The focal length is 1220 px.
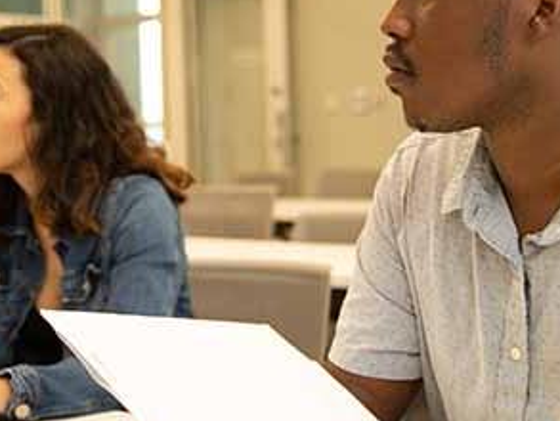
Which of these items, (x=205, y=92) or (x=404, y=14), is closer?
(x=404, y=14)

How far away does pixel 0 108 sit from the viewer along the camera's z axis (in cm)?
216

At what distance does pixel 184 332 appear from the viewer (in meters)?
1.28

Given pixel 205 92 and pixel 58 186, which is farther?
pixel 205 92

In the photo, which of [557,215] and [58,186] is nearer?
[557,215]

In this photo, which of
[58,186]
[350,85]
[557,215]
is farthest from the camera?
[350,85]

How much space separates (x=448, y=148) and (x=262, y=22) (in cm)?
692

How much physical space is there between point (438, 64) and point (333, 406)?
0.37m

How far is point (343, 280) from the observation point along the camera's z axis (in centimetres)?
280

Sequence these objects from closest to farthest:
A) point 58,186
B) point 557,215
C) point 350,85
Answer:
point 557,215 → point 58,186 → point 350,85

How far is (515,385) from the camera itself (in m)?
1.24

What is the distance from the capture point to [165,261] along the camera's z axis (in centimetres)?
201

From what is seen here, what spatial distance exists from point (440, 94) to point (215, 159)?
7.56 meters

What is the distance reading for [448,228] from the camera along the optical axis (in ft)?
4.44

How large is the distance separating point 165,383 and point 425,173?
1.38 feet

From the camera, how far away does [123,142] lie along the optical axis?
7.17 feet

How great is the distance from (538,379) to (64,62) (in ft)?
4.07

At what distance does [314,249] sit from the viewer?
3583mm

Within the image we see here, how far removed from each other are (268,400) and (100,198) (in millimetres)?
939

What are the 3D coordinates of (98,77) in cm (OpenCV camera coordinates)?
(-32, -24, 222)

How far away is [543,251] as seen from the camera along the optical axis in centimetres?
123

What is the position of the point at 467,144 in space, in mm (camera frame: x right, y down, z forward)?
(213, -75, 1383)

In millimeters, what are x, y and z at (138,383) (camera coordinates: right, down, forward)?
(-132, 162, 1159)
